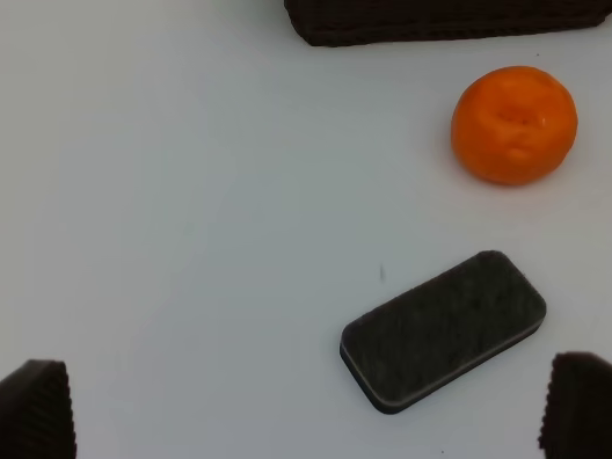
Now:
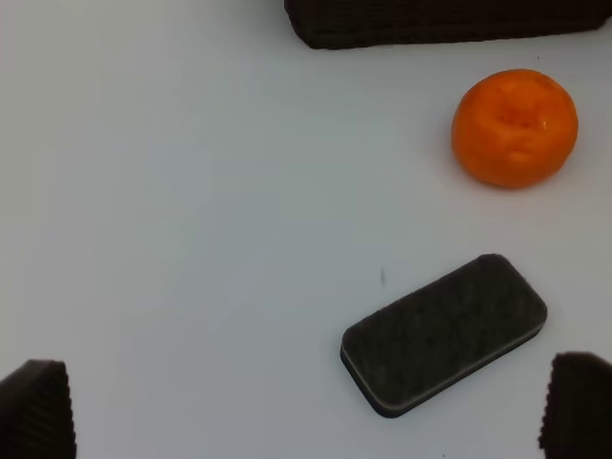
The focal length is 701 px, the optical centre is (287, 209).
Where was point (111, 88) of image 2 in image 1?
[111, 86]
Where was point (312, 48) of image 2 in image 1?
[312, 45]
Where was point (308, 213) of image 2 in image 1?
[308, 210]
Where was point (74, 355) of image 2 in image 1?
[74, 355]
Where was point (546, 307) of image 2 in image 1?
[545, 304]
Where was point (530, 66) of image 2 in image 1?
[529, 63]
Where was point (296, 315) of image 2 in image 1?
[295, 312]
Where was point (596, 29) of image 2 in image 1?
[596, 26]
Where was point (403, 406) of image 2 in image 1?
[403, 402]
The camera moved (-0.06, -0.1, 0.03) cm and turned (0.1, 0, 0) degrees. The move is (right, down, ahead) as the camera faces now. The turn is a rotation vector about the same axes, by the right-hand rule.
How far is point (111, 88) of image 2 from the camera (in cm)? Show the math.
Same point in image 1: (111, 86)
Lens distortion: small
Corrected for the turn = (111, 86) rotated by (-0.1, 0, 0) degrees = (111, 87)
Shift in y = 87 - 88 = -1 px, too small to triangulate
Depth ≈ 50.0 cm
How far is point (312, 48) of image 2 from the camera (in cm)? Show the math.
Same point in image 1: (312, 45)
Lens distortion: small
Corrected for the turn = (312, 45) rotated by (-0.1, 0, 0) degrees = (312, 46)
Shift in y = 46 - 48 = -2 px, too small to triangulate
Depth ≈ 52.3 cm
